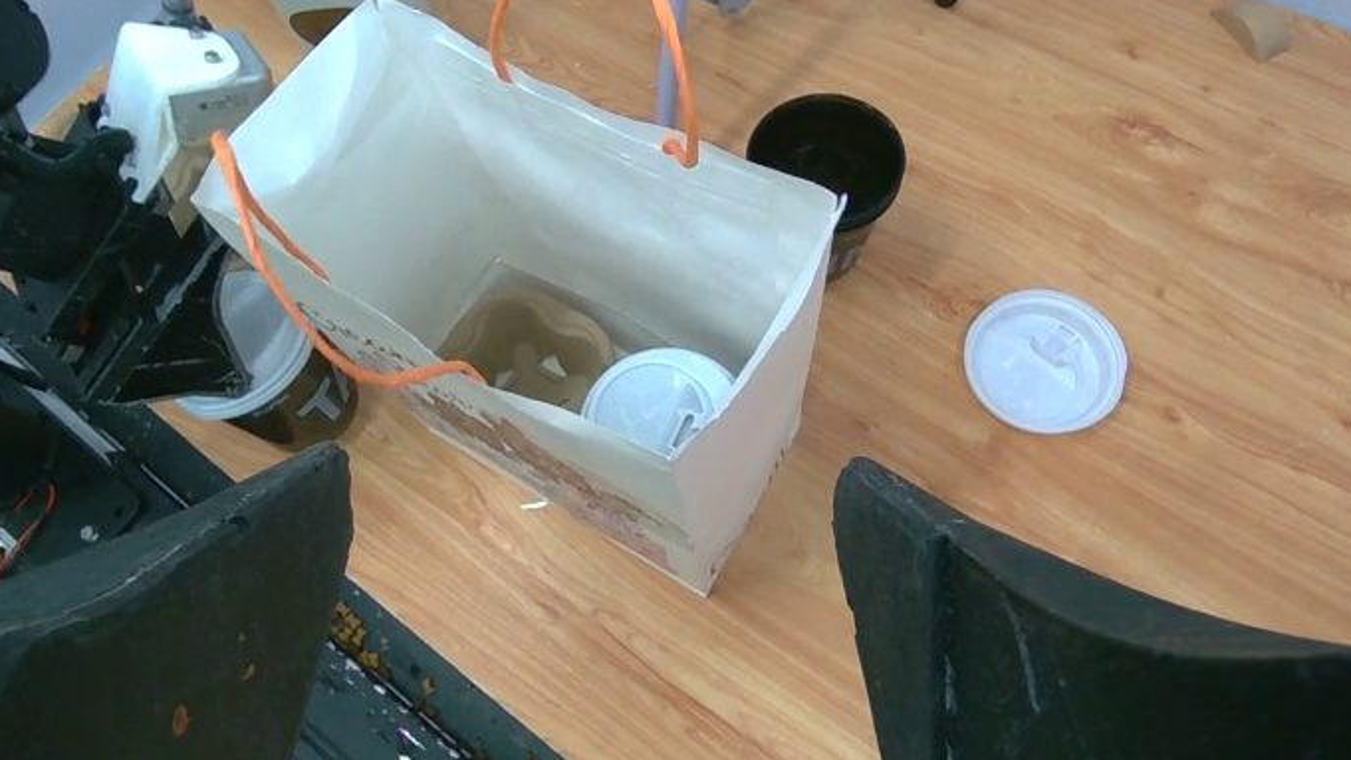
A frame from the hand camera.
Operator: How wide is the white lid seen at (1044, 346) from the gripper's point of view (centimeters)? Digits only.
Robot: 9.3
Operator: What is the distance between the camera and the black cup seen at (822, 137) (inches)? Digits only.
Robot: 20.3
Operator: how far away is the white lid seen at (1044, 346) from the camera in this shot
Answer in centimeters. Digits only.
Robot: 52.6
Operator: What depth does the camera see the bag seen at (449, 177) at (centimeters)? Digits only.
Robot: 43.0
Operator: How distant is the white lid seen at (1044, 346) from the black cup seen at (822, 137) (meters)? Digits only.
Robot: 0.189
